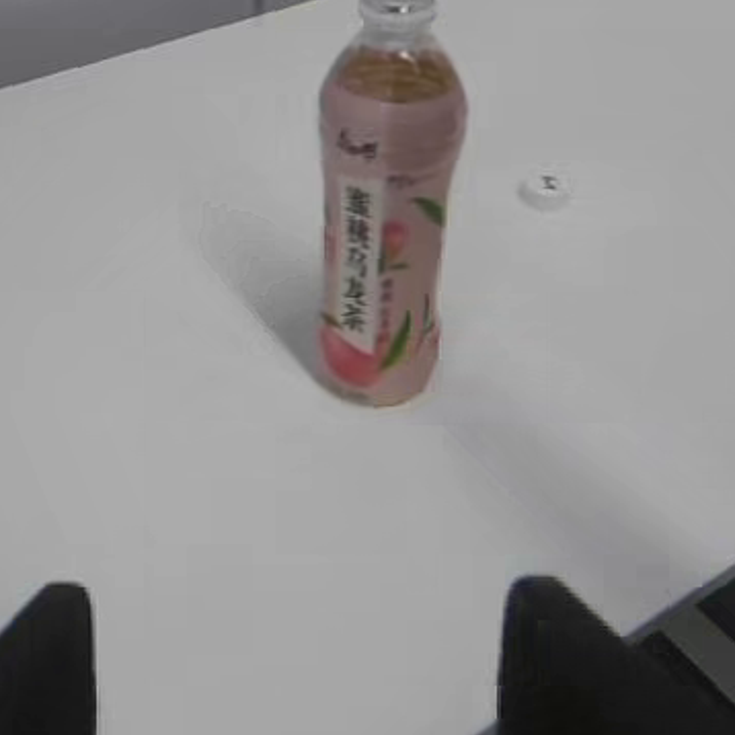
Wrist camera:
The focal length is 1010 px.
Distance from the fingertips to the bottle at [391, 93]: 0.31 metres.
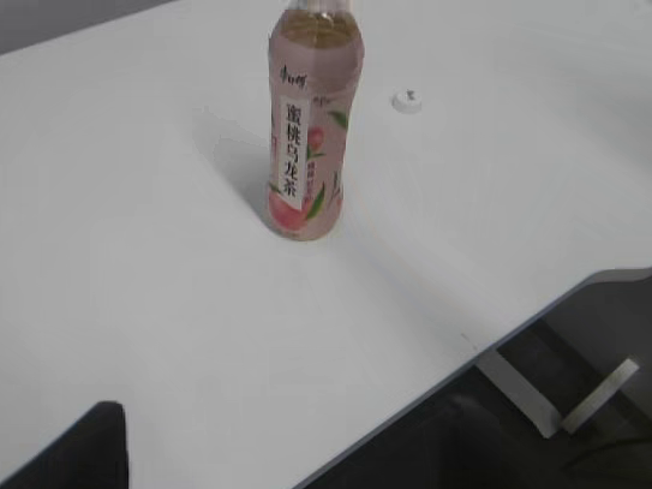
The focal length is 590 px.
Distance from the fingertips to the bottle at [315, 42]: 0.29 metres.
